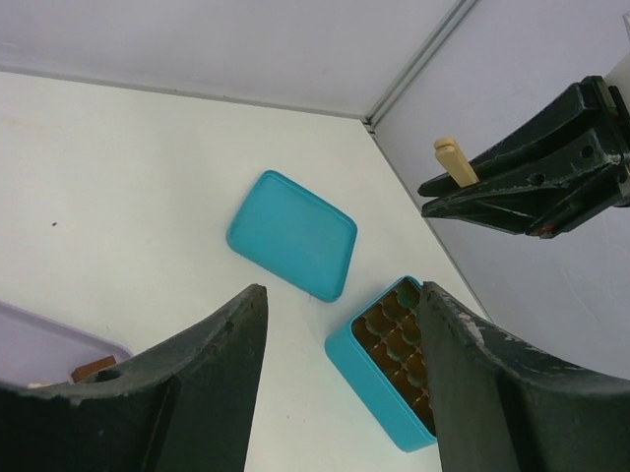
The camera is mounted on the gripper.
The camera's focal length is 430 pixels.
Taking depth into account, what's the distance between point (x=25, y=325) and point (x=43, y=373)? -> A straight line from point (x=25, y=325) to point (x=43, y=373) would be 4.9 centimetres long.
Estimate the real-world distance between point (x=332, y=284) and point (x=164, y=133). -> As the crow flies, point (x=332, y=284) to point (x=164, y=133) is 33.4 centimetres.
I need the depth offset of point (x=20, y=103) relative to point (x=43, y=373), please. -> In this image, point (x=20, y=103) is behind point (x=43, y=373) by roughly 15.7 centimetres.
Compare the depth of point (x=332, y=284) and point (x=25, y=325). Which is farther? -> Between point (x=25, y=325) and point (x=332, y=284), the one that lies farther from the camera is point (x=332, y=284).
Give me the range from the camera to point (x=316, y=393). -> Point (x=316, y=393) appears at a camera distance of 51.9 centimetres.
What's the depth of point (x=164, y=133) in this frame? -> Point (x=164, y=133) has a depth from the camera of 64.6 centimetres.
